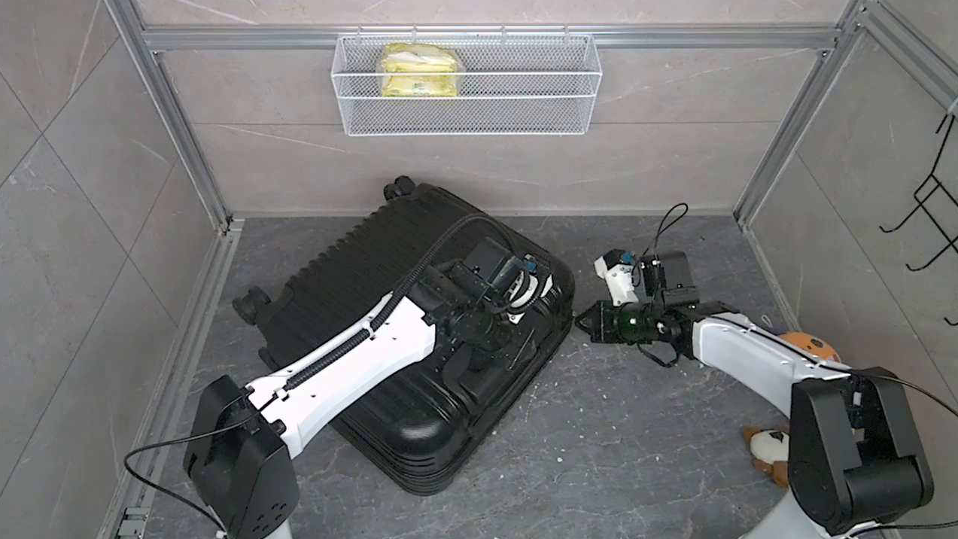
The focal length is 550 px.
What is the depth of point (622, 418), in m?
0.928
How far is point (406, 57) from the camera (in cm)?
87.9
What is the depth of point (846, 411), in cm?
51.6
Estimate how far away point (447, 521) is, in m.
0.829
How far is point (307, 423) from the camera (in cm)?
46.8
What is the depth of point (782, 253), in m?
1.161
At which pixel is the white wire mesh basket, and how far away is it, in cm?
(503, 85), 91.3 cm
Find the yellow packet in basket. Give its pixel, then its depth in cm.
(396, 57), 88.3 cm
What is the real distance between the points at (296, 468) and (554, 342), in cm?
45.6
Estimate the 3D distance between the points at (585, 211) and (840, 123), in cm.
49.9
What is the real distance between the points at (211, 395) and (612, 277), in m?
0.620
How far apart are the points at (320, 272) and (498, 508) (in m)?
0.456
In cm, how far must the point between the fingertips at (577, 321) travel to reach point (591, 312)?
4.6
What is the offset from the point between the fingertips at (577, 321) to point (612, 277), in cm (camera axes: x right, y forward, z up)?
4.1, -6.7, 7.8
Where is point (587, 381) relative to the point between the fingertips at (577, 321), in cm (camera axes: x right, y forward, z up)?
2.5, 3.3, -10.9
